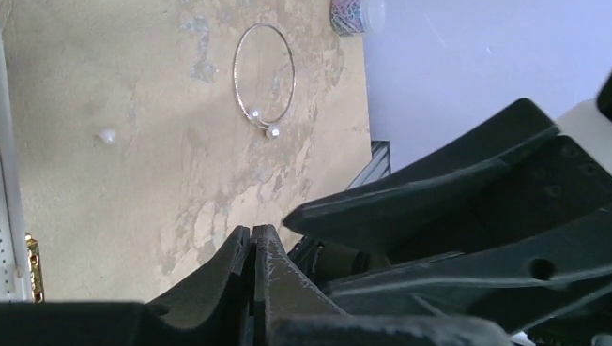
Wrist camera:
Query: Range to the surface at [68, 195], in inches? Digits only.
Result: 9.9
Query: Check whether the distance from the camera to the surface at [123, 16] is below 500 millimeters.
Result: yes
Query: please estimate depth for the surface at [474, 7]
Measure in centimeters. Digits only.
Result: 58.5
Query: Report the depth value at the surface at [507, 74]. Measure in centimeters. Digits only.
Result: 60.3
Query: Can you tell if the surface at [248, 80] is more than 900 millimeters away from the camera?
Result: no
